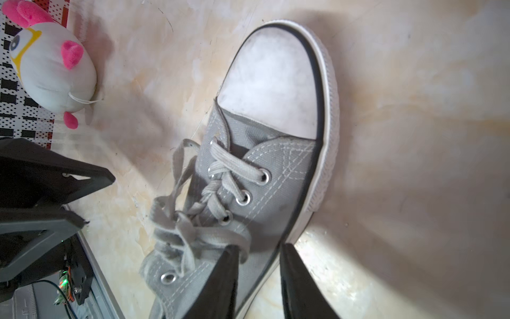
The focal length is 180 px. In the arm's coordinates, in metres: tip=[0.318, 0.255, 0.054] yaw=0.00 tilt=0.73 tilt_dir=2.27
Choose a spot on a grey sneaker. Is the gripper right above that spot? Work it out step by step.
Grey sneaker: pixel (259, 171)
Where the gripper would land: (268, 249)
Gap right in the picture ≈ 0.000 m
Gap up in the picture ≈ 0.044 m
Picture right, in the arm's axes = (cos(yaw), sin(yaw)) = (cos(0.00), sin(0.00)) = (1.000, 0.000)
Picture up, in the arm's axes = (-sin(yaw), cos(yaw)) = (0.000, 1.000)
Move = gap right × picture right + gap up × picture up = 0.000 × (1.000, 0.000) + 0.044 × (0.000, 1.000) = (0.000, 0.044) m
Target = tip + move = (0.318, 0.255) + (0.000, 0.044) = (0.318, 0.299) m
Distance to move = √(0.000² + 0.044²) = 0.044 m
Lined up (within 0.02 m)? 0.044 ≥ 0.02, so no
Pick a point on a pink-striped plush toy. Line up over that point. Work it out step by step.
Pink-striped plush toy: pixel (52, 62)
Where the gripper would land: (268, 249)
Gap right in the picture ≈ -0.324 m
Gap up in the picture ≈ 0.184 m
Picture right, in the arm's axes = (cos(yaw), sin(yaw)) = (cos(0.00), sin(0.00)) = (1.000, 0.000)
Picture up, in the arm's axes = (-sin(yaw), cos(yaw)) = (0.000, 1.000)
Move = gap right × picture right + gap up × picture up = -0.324 × (1.000, 0.000) + 0.184 × (0.000, 1.000) = (-0.324, 0.184) m
Target = tip + move = (0.318, 0.255) + (-0.324, 0.184) = (-0.006, 0.439) m
Distance to move = √((-0.324)² + 0.184²) = 0.373 m
Lined up before the move (within 0.02 m)? 0.373 ≥ 0.02, so no
